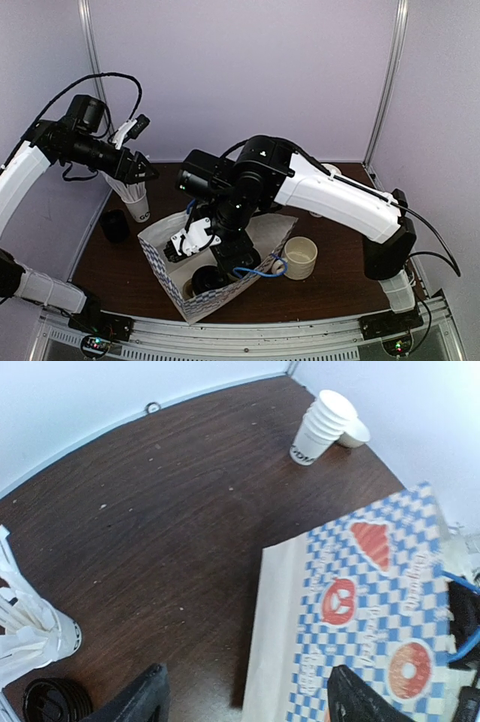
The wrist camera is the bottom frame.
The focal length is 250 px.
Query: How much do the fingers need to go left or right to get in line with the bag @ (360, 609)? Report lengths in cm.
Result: 10.3 to the right
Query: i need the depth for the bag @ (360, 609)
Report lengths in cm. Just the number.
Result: 21.3
